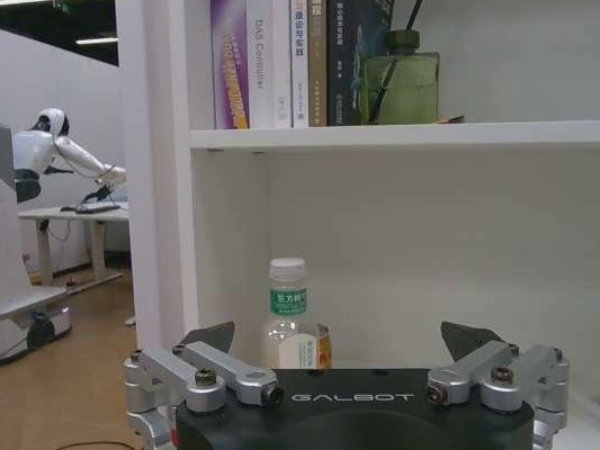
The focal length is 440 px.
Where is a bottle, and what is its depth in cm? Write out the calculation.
Pixel: (408, 75)
Edge pixels: (364, 76), (437, 78)
Span in pixels = √((437 − 364)² + (78 − 76)²) = 73 px
Actual span ≈ 8.4 cm
Distance = focal length × actual span ÷ span in pixels = 440 × 8.4 ÷ 73 = 50.6 cm
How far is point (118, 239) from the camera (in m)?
4.51
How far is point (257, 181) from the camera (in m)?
0.65
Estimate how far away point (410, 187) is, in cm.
65.1
